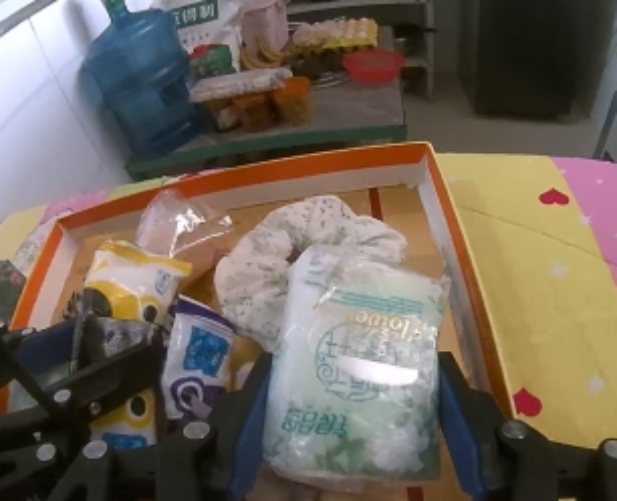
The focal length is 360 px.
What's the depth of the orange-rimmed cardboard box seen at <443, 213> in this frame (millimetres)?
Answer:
I'd say 183 millimetres.
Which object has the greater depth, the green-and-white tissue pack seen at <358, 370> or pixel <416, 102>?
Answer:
Pixel <416, 102> is more distant.
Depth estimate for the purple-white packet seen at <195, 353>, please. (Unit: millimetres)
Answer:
Roughly 139 millimetres from the viewpoint.
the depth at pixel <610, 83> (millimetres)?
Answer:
1161 millimetres from the camera.
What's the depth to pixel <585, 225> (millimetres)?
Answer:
It's roughly 178 millimetres from the lens.
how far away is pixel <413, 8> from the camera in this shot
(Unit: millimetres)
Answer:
Roughly 1496 millimetres.
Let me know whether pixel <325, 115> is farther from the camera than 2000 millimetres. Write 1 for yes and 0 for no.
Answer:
0
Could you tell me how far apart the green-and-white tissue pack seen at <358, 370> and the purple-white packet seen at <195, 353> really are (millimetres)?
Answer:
My estimate is 75 millimetres.
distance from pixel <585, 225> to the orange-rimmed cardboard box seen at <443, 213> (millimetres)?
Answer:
approx 102 millimetres
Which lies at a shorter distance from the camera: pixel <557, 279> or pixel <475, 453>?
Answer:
Pixel <475, 453>, it seems.
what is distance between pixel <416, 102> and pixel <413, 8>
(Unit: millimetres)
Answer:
roughly 530 millimetres
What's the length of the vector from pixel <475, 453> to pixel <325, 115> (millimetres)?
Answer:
The distance is about 868 millimetres.
